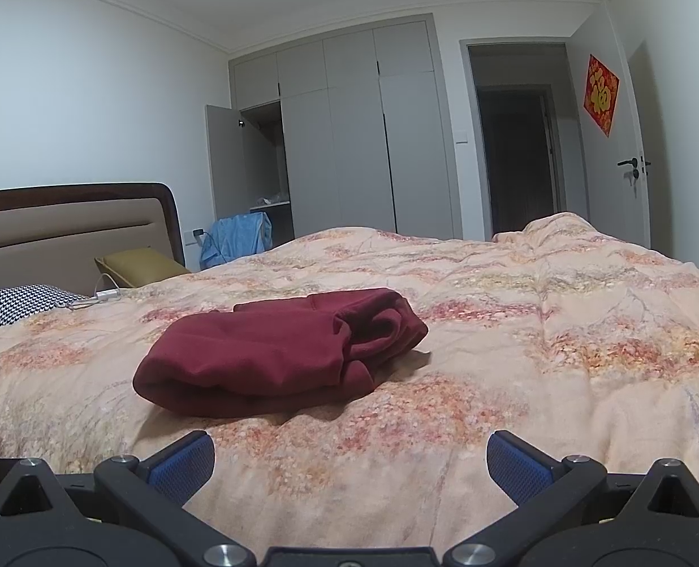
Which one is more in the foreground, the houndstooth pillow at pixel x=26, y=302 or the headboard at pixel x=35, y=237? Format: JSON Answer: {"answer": "houndstooth pillow"}
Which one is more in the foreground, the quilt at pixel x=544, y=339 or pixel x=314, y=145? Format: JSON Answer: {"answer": "quilt at pixel x=544, y=339"}
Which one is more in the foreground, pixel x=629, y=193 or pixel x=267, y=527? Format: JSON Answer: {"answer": "pixel x=267, y=527"}
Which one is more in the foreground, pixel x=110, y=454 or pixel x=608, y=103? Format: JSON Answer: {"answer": "pixel x=110, y=454"}
